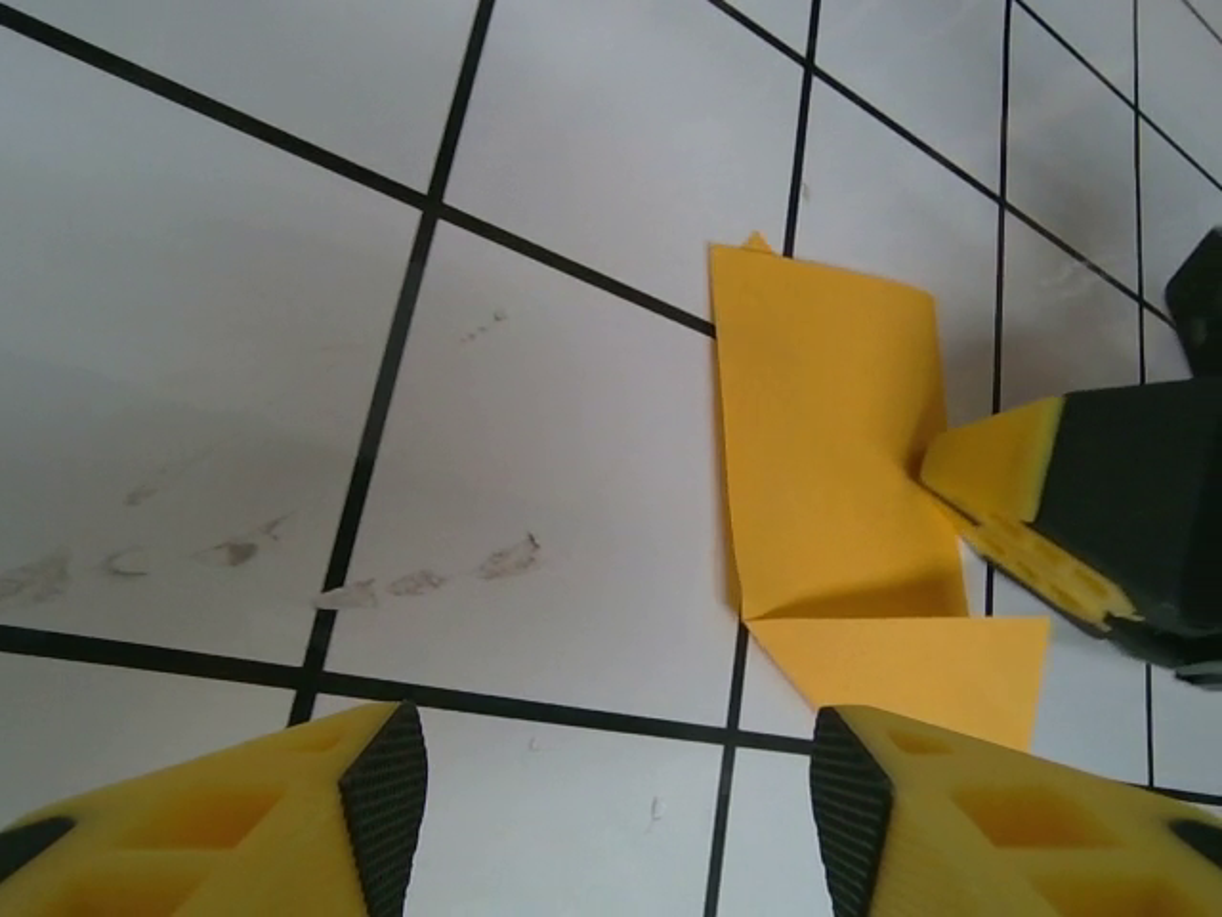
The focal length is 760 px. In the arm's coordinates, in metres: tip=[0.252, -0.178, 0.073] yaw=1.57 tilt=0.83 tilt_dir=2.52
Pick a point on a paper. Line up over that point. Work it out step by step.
Paper: pixel (831, 440)
Where the gripper would land: (436, 688)
Offset right in the picture ≈ 0.113 m
Offset up in the picture ≈ 0.061 m
Picture right, in the arm's axes = (cos(yaw), sin(yaw)) = (cos(1.57), sin(1.57)) = (0.001, 1.000)
Picture up, in the arm's axes = (-sin(yaw), cos(yaw)) = (-1.000, 0.001)
Move = offset right × picture right + offset up × picture up = 0.113 × (0.001, 1.000) + 0.061 × (-1.000, 0.001) = (-0.061, 0.113) m
Target = tip + move = (0.252, -0.178) + (-0.061, 0.113) = (0.191, -0.065) m
Distance to move = √((-0.061)² + 0.113²) = 0.128 m
Lined up to begin with (within 0.02 m)? 0.128 ≥ 0.02, so no
